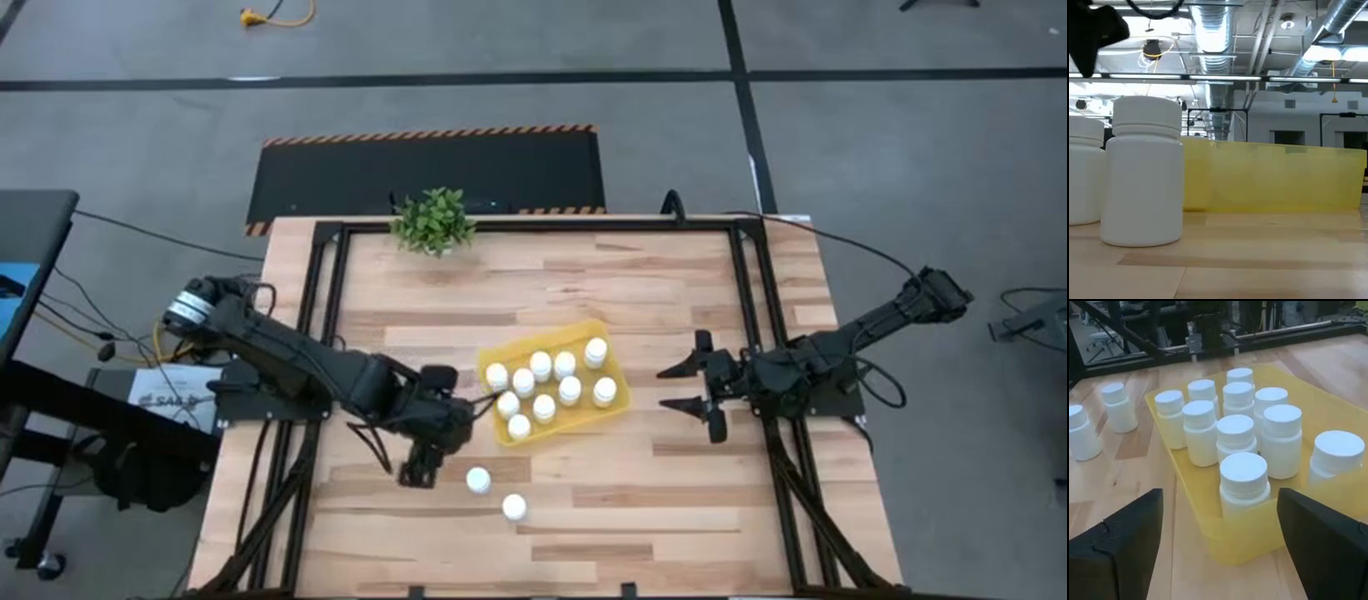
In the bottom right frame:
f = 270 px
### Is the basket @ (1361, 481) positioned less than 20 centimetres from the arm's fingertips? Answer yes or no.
Yes

